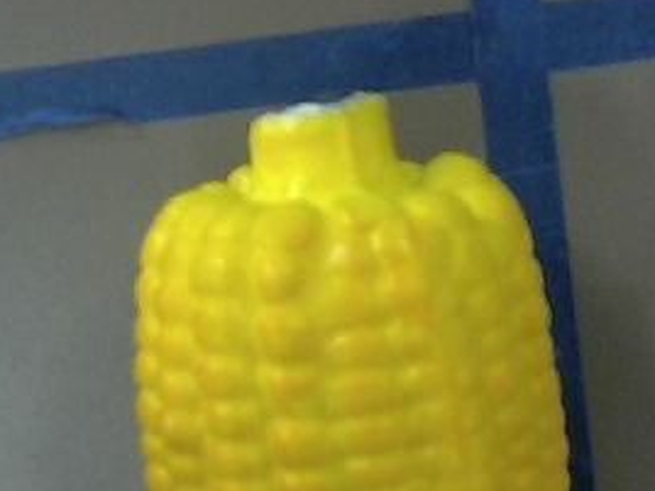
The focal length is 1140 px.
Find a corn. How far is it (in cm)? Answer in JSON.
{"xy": [355, 423], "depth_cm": 12.0}
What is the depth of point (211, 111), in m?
0.16
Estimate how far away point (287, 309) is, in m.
0.12
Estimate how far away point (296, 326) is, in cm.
12.1
